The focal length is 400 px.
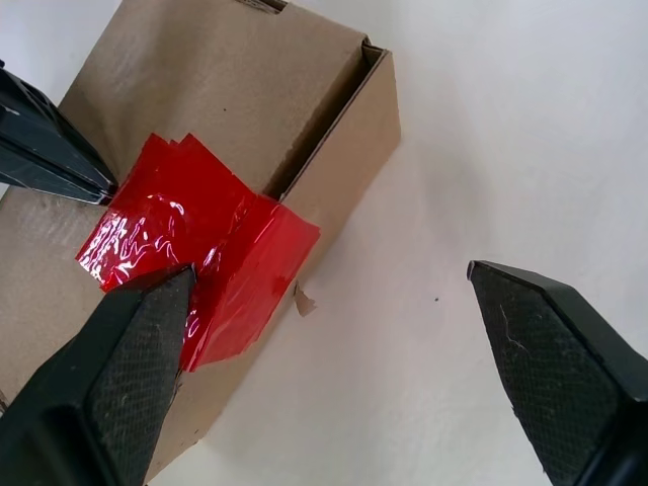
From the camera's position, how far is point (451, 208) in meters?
0.142

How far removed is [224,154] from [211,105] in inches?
0.66

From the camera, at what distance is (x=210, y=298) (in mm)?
99

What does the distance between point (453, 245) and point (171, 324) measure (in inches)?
3.84

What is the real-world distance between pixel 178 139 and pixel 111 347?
0.073 metres

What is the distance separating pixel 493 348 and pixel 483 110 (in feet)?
0.301

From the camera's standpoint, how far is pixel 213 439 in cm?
15.6

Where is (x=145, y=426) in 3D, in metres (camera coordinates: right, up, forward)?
(-0.031, -0.034, 0.073)

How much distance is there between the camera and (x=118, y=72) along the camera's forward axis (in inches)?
5.22

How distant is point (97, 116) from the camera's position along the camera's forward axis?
0.436 feet

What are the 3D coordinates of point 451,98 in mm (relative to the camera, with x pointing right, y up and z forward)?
(50, 53, 148)

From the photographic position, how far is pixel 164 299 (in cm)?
8.0

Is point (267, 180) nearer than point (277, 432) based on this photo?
Yes

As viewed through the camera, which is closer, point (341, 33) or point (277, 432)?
point (341, 33)

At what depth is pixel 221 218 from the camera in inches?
4.00

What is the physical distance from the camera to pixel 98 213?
0.407 ft

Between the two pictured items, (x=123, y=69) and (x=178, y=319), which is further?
(x=123, y=69)

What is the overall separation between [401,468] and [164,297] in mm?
102

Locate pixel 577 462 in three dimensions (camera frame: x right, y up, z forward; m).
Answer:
(0.042, -0.036, 0.063)

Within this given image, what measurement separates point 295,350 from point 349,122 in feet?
0.283

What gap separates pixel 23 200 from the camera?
13.4 centimetres
